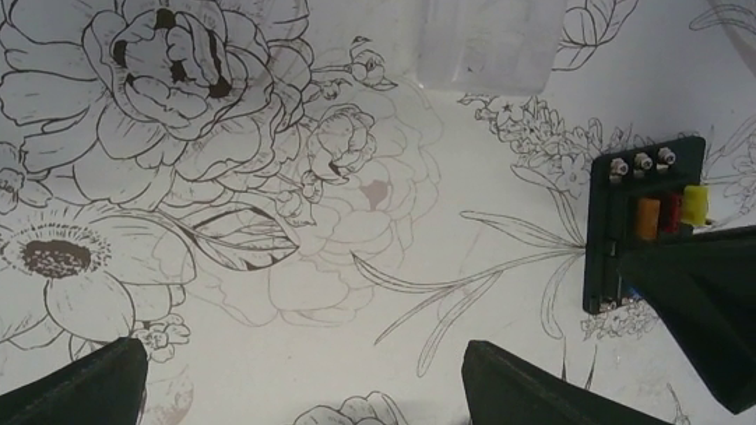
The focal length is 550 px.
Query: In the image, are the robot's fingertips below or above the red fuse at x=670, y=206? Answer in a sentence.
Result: In the image, the robot's fingertips are below the red fuse at x=670, y=206.
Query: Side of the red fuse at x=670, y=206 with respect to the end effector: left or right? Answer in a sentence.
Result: Relative to my fingers, the red fuse at x=670, y=206 is on my right.
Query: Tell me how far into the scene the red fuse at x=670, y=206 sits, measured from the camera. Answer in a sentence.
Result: The red fuse at x=670, y=206 sits 26.1 centimeters from the camera.
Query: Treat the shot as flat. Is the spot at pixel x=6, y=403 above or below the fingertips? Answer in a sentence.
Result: In the shot, the spot at pixel x=6, y=403 is below the fingertips.
